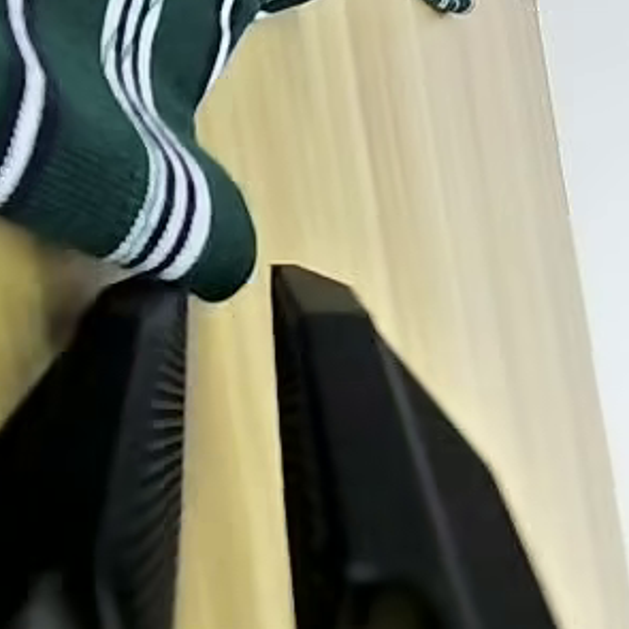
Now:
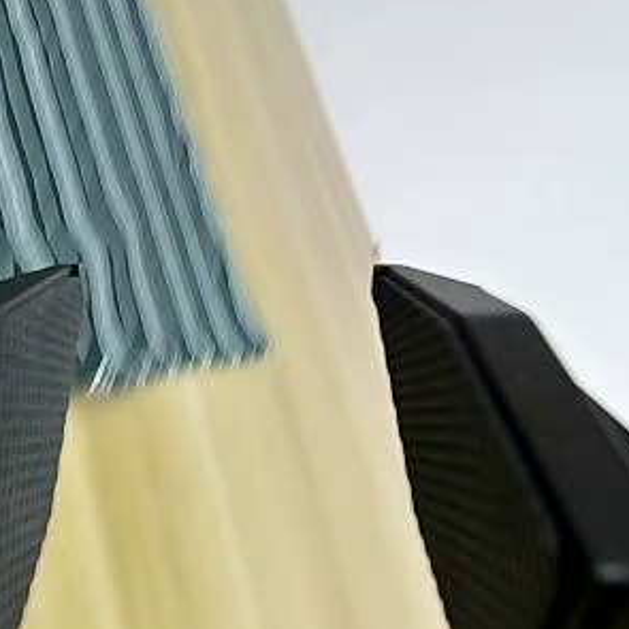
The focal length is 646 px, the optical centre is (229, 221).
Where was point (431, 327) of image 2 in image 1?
on the gripper
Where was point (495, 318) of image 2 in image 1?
on the gripper
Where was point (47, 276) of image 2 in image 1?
on the gripper
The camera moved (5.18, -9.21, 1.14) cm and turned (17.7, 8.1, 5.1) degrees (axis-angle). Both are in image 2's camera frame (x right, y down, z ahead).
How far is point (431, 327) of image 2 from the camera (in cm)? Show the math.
In image 1: it moves with the camera, so can't triangulate
Estimated depth ≈ 7.6 cm
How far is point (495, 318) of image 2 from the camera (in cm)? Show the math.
In image 1: it moves with the camera, so can't triangulate
Estimated depth ≈ 7.3 cm
